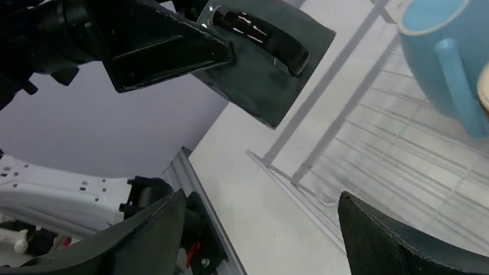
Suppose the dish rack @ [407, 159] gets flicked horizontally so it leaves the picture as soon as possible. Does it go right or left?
right
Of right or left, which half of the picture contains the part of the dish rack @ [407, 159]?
right
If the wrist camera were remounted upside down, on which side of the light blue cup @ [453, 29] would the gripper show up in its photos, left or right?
right
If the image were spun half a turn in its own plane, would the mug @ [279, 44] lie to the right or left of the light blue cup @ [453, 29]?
right
